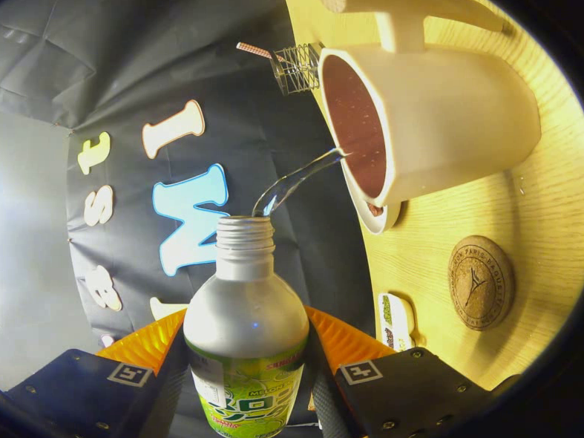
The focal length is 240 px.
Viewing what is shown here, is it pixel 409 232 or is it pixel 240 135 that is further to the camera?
pixel 240 135

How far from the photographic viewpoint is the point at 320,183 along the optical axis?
2.015ft

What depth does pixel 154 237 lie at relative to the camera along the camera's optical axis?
694 mm

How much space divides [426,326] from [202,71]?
1.018 metres

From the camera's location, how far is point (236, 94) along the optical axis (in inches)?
26.45

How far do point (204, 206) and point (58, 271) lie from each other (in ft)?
3.509

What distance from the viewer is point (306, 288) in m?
0.602

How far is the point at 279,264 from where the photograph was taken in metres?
0.617

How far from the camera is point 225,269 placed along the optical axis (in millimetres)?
104

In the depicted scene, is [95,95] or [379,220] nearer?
[379,220]

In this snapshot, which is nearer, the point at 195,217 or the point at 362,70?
the point at 362,70

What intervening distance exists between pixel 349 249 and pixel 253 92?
59.8cm

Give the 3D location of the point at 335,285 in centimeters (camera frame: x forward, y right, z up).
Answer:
(59.2, 11.6, -19.1)

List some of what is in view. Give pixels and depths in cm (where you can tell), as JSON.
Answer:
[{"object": "worktop", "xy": [553, 217]}, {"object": "bottle", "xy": [246, 336], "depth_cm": 8.9}, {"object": "cup", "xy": [433, 128], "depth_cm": 5.7}]

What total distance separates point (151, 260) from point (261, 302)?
751 mm

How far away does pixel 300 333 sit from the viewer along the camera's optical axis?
10.3 cm

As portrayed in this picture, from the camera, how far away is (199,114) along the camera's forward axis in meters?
0.693

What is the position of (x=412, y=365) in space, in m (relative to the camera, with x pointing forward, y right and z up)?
(0.068, 0.050, -0.064)
